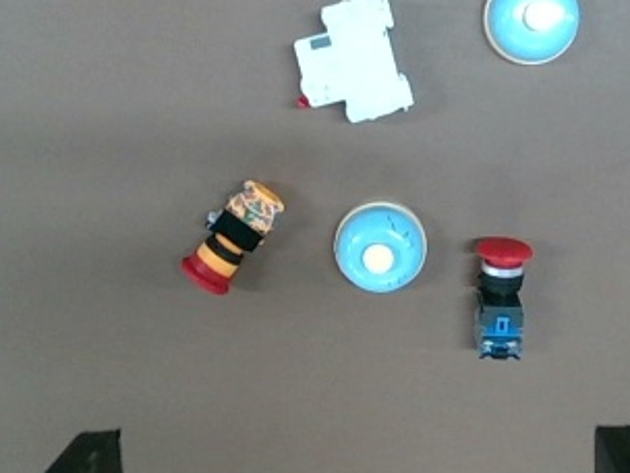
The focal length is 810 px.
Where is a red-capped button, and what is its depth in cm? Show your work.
Pixel: (504, 252)
Edges: (477, 253), (531, 253)
Span in the image = 531 - 477 = 54 px
Physical span: about 3.6 cm
Depth = focal length * physical span / span in the image = 810 * 3.6 / 54 = 54.0 cm
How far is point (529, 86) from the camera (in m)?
0.558
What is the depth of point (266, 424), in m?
0.587
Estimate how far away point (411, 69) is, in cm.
55.5
